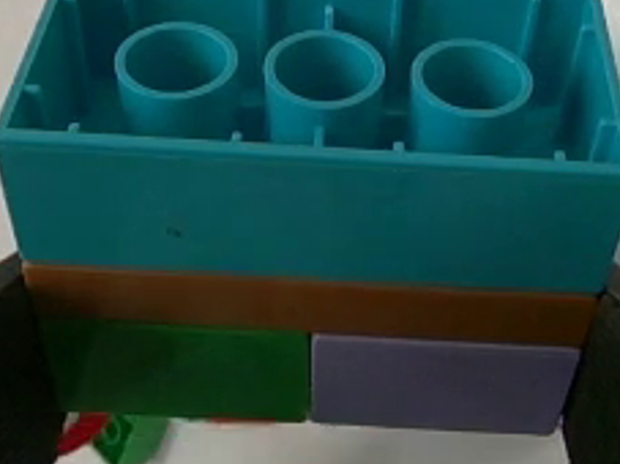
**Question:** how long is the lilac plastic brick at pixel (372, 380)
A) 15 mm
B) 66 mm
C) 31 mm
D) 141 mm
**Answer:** C)

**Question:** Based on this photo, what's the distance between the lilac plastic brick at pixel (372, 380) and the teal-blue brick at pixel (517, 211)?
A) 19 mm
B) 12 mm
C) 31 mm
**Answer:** C)

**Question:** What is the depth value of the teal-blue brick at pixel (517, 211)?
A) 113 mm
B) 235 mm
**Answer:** A)

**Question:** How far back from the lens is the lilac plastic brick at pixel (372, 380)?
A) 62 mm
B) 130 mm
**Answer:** B)

